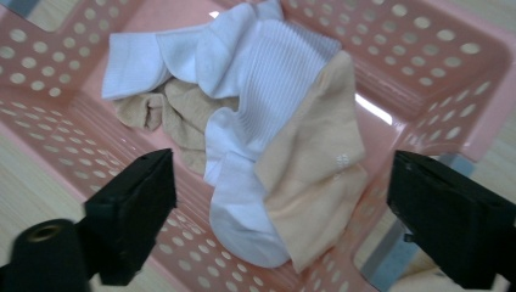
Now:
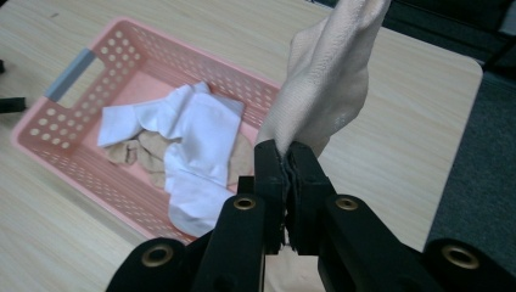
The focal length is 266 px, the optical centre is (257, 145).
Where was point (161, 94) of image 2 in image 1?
[202, 17]
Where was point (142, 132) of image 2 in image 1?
[172, 81]
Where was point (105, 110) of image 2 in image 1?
[113, 38]
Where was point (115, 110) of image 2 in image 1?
[128, 39]
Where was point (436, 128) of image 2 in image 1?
out of view
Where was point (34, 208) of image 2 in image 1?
[21, 180]
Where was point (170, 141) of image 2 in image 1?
[218, 103]
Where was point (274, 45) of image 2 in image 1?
out of view
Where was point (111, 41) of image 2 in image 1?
out of view
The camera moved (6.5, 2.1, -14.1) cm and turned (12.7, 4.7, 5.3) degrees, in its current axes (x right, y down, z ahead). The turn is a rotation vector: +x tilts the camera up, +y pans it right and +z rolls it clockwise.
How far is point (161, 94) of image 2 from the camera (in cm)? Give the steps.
Match in image 1: (202, 17)
Lens distortion: small
Without the rotation = (202, 17) rotated by (-12.7, -4.7, -5.3) degrees = (175, 88)
Disparity in x = 175 - 161 = 14 px
Pixels from centre = 175 - 257 = -82 px
Depth = (focal length * move right - pixels from centre * move ahead) / disparity = (266 * 6.5 - (-82) * (-14.1)) / 14 = (1729 - 1156.2) / 14 = 572.8 / 14 = 40.9 cm
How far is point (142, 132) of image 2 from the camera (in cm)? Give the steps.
Match in image 1: (172, 81)
Lens distortion: small
Without the rotation = (172, 81) rotated by (-12.7, -4.7, -5.3) degrees = (147, 149)
Disparity in y = 149 - 132 = 17 px
Pixels from centre = 149 - 145 = 4 px
Depth = (focal length * move down - pixels from centre * move ahead) / disparity = (266 * 2.1 - 4 * (-14.1)) / 17 = (558.6 - (-56.4)) / 17 = 615 / 17 = 36.2 cm
